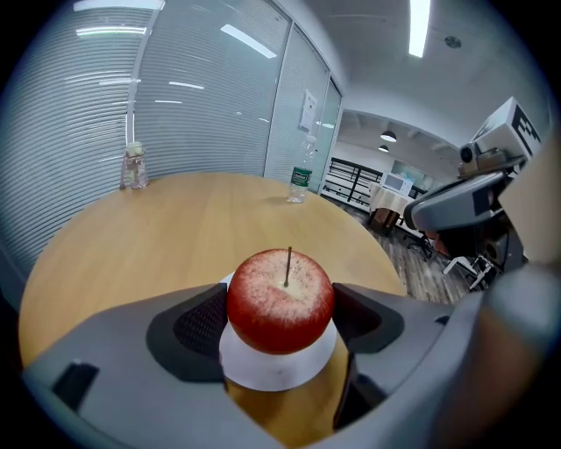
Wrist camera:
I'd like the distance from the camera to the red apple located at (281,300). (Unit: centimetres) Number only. 6.2
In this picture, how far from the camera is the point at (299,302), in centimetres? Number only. 6.2
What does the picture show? A gripper holds a red apple over a white plate on a rounded wooden table, with bottles further back and an office-like room beyond.
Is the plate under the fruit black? No, the plate under the fruit is white.
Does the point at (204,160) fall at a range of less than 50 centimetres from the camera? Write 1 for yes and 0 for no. 0
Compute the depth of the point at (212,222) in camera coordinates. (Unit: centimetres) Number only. 27.6
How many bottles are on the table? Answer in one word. Two
